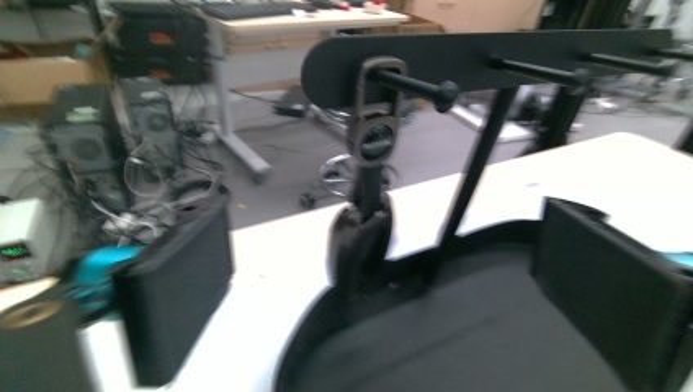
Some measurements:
front-most of the strap at pixel 371,147, the rack peg at pixel 409,87 ... The rack peg.
viewer distance to the point at 208,191 ... 1461mm.
true distance the rack peg at pixel 409,87 to the point at 404,46 ... 28mm.
true distance the strap at pixel 371,147 to the point at 442,152 ... 1816mm.
